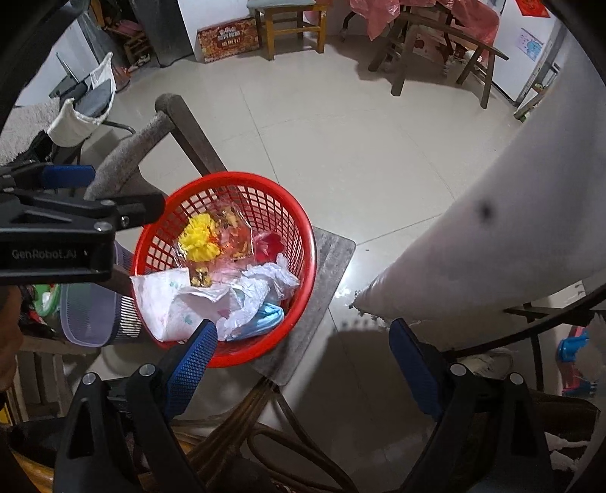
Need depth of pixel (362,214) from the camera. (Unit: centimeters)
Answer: ~70.7 cm
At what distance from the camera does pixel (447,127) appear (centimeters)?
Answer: ~75.5 cm
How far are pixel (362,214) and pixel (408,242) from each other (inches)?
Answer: ~6.6 in
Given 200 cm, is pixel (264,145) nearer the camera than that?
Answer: yes
